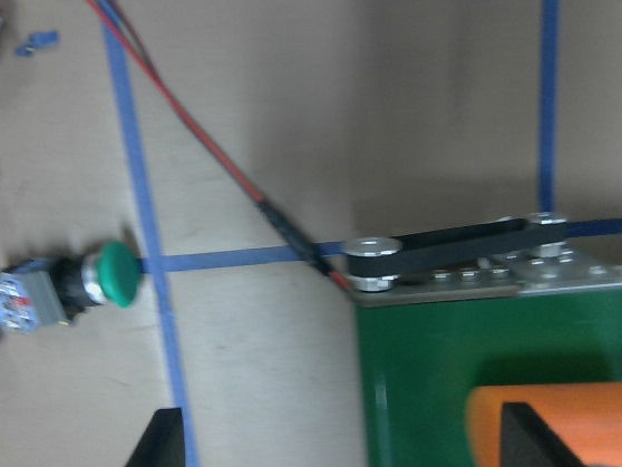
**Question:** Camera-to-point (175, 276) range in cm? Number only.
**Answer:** 32

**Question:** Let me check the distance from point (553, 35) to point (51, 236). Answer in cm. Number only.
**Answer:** 31

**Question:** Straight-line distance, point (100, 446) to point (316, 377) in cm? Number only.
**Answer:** 15

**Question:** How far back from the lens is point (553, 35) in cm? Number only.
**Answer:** 29

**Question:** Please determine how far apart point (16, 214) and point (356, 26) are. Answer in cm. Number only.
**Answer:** 22

